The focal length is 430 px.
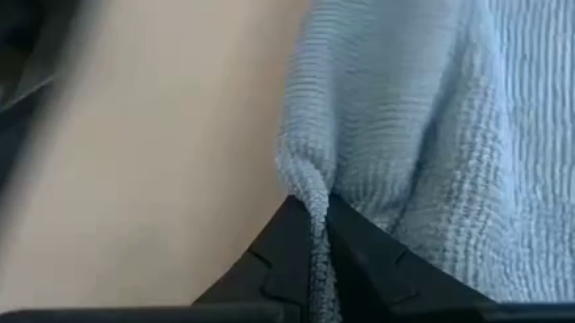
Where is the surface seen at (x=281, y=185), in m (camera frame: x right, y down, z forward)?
(-0.001, 0.006, 0.107)

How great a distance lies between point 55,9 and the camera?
0.14 m

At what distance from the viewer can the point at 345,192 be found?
0.11m

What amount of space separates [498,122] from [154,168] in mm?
91

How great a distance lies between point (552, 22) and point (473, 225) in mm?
64

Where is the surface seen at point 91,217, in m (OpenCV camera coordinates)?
(-0.053, 0.015, 0.114)

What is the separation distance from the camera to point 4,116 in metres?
0.13

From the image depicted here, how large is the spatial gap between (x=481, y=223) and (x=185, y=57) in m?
0.09

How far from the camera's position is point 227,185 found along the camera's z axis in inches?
4.40

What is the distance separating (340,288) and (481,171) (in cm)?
4.7

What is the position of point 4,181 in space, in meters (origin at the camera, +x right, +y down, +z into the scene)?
(-0.081, 0.006, 0.121)

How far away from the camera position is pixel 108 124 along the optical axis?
0.12m

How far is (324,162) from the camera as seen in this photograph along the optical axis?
0.10 metres

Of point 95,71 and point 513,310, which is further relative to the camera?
point 95,71

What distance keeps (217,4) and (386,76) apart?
0.06 metres

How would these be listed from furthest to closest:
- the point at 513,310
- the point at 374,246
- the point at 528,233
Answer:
1. the point at 528,233
2. the point at 374,246
3. the point at 513,310

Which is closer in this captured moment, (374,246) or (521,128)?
(374,246)

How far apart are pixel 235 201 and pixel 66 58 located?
73 mm

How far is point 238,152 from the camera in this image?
0.374 feet

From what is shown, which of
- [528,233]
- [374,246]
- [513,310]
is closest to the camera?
[513,310]

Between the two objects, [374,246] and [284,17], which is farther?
[284,17]

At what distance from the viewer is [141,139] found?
11.9 cm

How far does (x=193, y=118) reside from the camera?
11.9 centimetres
